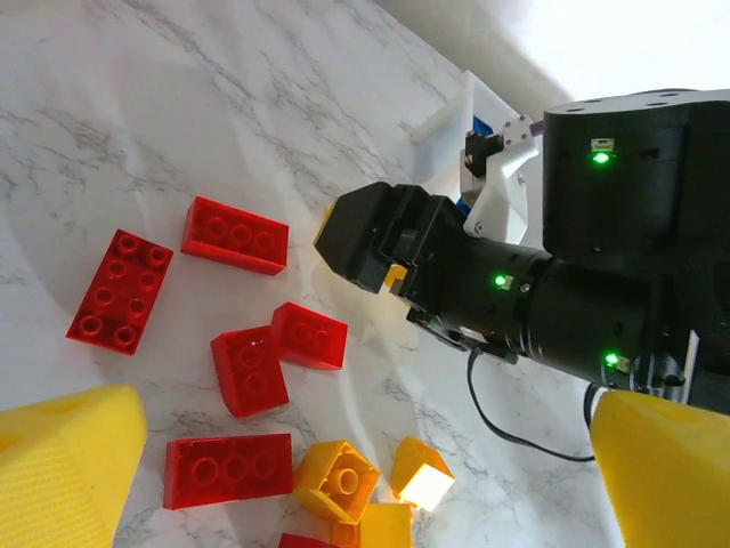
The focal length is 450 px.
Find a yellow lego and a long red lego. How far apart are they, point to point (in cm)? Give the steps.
Yellow lego: at (335, 482), depth ≈ 24.3 cm
Long red lego: at (115, 308), depth ≈ 22.6 cm
Gap in the image plane ≈ 14.7 cm
Depth gap = 24.3 − 22.6 = 1.7 cm
Straight-line distance = √(gap in the image plane² + depth gap²) = √(14.7² + 1.7²) = 14.8 cm
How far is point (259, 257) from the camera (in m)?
0.288
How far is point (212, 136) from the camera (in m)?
0.321
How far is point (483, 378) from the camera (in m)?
0.405
